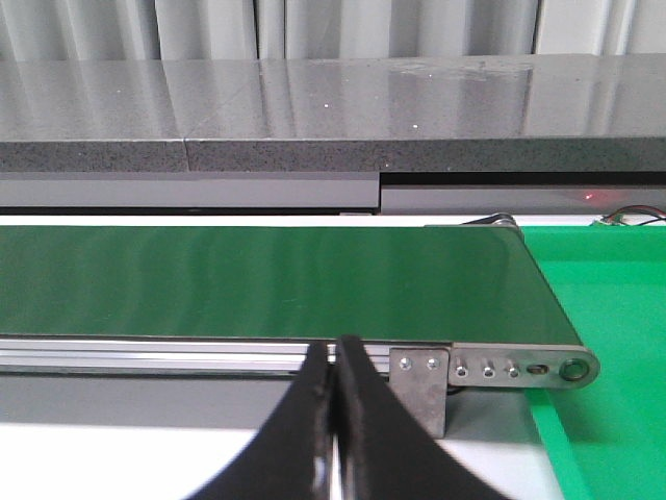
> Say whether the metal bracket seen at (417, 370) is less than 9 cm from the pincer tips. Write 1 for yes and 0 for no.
0
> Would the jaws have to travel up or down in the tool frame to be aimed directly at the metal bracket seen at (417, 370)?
down
